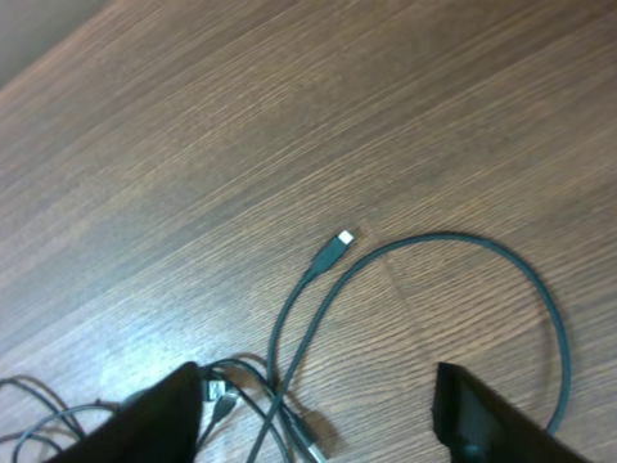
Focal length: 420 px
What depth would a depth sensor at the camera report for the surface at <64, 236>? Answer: 34.3 cm.
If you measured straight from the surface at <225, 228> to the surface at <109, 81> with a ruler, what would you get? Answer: 17.3 cm.
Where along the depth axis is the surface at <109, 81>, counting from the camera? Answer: 35.3 cm.
